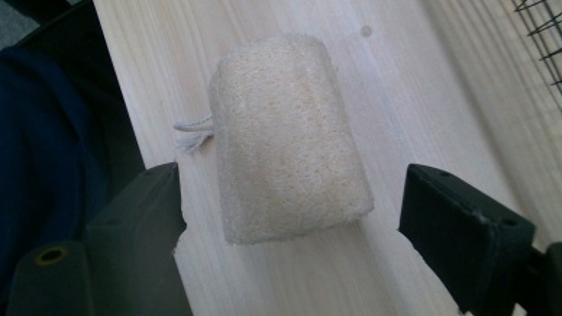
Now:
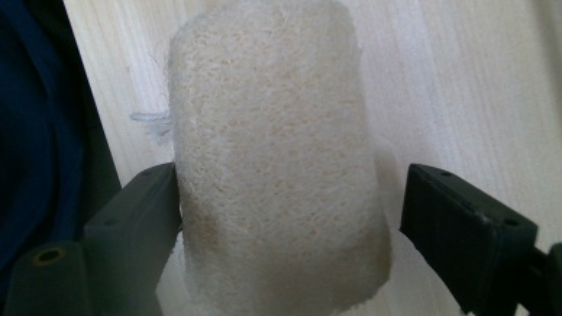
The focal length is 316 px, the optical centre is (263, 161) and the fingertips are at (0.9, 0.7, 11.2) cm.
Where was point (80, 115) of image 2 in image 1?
[105, 155]
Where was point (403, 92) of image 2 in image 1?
[366, 102]
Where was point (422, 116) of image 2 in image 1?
[381, 116]
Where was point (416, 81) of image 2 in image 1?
[373, 94]
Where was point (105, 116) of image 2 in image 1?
[141, 139]
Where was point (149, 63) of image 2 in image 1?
[178, 97]
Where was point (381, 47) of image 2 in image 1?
[347, 73]
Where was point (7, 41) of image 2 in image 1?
[47, 98]
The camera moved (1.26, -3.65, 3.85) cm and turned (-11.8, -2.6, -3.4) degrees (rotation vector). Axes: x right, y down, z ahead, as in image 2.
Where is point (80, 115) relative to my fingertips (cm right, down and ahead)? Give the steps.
Same point in image 1: (105, 155)
Lens distortion: small
Corrected for the turn = (105, 155) rotated by (11.8, 2.6, 3.4) degrees = (121, 80)
Disparity in x = 121 - 80 = 41 px
Pixels from centre = 121 - 263 = -142 px
Depth = (focal length × move right - pixels from centre × move ahead) / disparity = (316 × 1.26 - (-142) × 3.85) / 41 = (398.16 - (-546.7)) / 41 = 944.86 / 41 = 23.0 cm
Right of the camera = (x - centre x) × depth / focal length = (80 - 263) × 23.0 / 316 = -13.3 cm
Down from the camera = (y - centre y) × depth / focal length = (115 - 161) × 23.0 / 316 = -3.3 cm
Offset = (right, down, depth) - fingertips = (-13.3, -3.3, 23.0) - (0.9, 0.7, 11.2) = (-14.2, -4.0, 11.8) cm
Between the fingers? no
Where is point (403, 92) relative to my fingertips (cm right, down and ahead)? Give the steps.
Same point in image 1: (366, 102)
Lens distortion: small
Corrected for the turn = (366, 102) rotated by (11.8, 2.6, 3.4) degrees = (395, 37)
Disparity in y = 37 - 92 = -55 px
Pixels from centre = 37 - 161 = -124 px
Depth = (focal length × move down - pixels from centre × move ahead) / disparity = (316 × (-3.65) - (-124) × 3.85) / (-55) = (-1153.4 - (-477.4)) / (-55) = -676 / (-55) = 12.3 cm
Right of the camera = (x - centre x) × depth / focal length = (403 - 263) × 12.3 / 316 = 5.4 cm
Down from the camera = (y - centre y) × depth / focal length = (92 - 161) × 12.3 / 316 = -2.7 cm
Offset = (right, down, depth) - fingertips = (5.4, -2.7, 12.3) - (0.9, 0.7, 11.2) = (4.5, -3.4, 1.1) cm
Between the fingers? no
